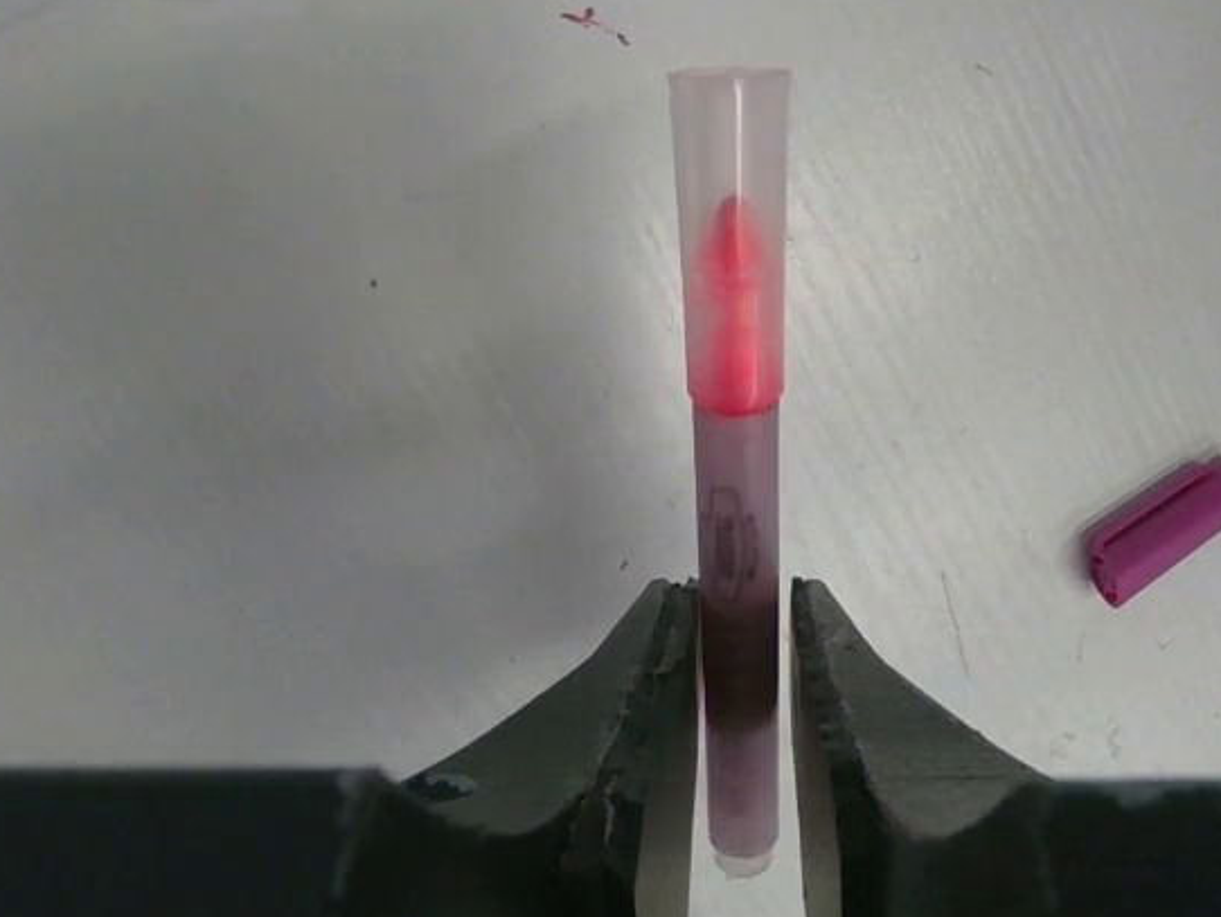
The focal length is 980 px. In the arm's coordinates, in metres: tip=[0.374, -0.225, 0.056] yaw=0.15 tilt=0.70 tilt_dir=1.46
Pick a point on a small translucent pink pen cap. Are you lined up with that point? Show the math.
Small translucent pink pen cap: pixel (726, 260)
Where the gripper would land, going straight down: (747, 585)
Gap right in the image ~ -0.009 m
Gap up in the image ~ 0.048 m
Image right, in the arm's axes = (cos(yaw), sin(yaw)) = (cos(0.15), sin(0.15)) = (0.989, 0.149)
Image up, in the arm's axes = (-sin(yaw), cos(yaw)) = (-0.149, 0.989)
Move = gap right * image right + gap up * image up = -0.009 * (0.989, 0.149) + 0.048 * (-0.149, 0.989) = (-0.016, 0.046) m
Goal = tip + move = (0.374, -0.225) + (-0.016, 0.046) = (0.358, -0.179) m
Distance to move = sqrt((-0.016)**2 + 0.046**2) = 0.049 m
Lined up (within 0.02 m)? 0.049 >= 0.02, so no
